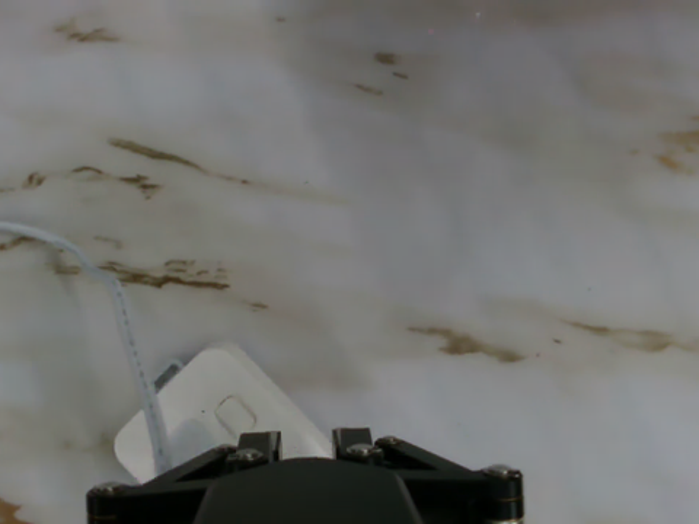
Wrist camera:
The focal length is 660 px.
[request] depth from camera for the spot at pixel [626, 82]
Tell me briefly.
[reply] Seen from the camera, the spot at pixel [626, 82] lies at a depth of 32.5cm.
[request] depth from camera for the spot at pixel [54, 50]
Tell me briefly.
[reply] Seen from the camera, the spot at pixel [54, 50] lies at a depth of 32.5cm.
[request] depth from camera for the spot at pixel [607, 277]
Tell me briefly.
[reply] Seen from the camera, the spot at pixel [607, 277] lies at a depth of 32.9cm.
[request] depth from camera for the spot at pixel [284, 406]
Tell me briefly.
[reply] Seen from the camera, the spot at pixel [284, 406] lies at a depth of 30.8cm.
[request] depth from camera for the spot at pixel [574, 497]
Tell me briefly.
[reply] Seen from the camera, the spot at pixel [574, 497] lies at a depth of 33.3cm.
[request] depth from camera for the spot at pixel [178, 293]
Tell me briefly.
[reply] Seen from the camera, the spot at pixel [178, 293] lies at a depth of 33.0cm.
